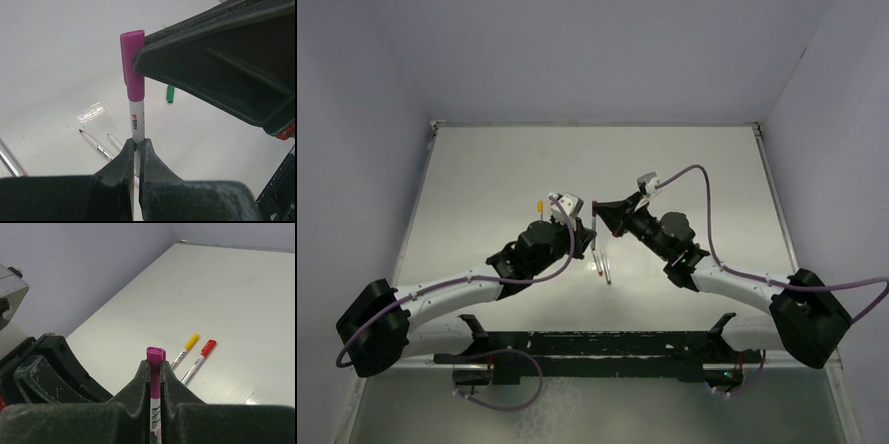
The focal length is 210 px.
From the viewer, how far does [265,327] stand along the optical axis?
0.39 metres

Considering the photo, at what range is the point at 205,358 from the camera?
40.0 centimetres

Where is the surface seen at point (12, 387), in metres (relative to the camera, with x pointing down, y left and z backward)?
(0.033, 0.081, -0.130)

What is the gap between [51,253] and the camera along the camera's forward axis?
0.61 meters

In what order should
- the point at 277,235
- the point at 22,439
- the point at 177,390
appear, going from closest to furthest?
the point at 22,439 < the point at 177,390 < the point at 277,235

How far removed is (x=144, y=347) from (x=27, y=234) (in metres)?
0.41

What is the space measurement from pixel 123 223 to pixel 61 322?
37.2 centimetres

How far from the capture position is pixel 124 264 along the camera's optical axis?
29.35 inches

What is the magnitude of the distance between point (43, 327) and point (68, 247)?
9.77 inches

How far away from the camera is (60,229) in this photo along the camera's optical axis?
0.60m

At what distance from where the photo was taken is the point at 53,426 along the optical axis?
0.109 feet

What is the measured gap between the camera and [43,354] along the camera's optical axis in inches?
6.22

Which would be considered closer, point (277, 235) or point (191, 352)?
point (191, 352)

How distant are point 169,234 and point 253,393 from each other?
2.233 ft

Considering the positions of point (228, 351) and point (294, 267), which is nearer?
point (228, 351)

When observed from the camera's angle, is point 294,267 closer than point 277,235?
Yes

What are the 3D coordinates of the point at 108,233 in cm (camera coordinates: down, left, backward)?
(-31.0, 12.2, -67.8)

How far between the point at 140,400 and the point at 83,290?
2.177 feet

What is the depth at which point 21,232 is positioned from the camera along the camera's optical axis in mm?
551

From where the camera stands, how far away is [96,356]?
54.9cm

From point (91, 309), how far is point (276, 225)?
579 mm

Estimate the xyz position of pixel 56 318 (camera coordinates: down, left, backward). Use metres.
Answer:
(-0.046, 0.283, -0.671)

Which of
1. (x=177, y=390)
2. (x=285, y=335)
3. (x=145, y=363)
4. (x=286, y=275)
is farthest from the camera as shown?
(x=286, y=275)
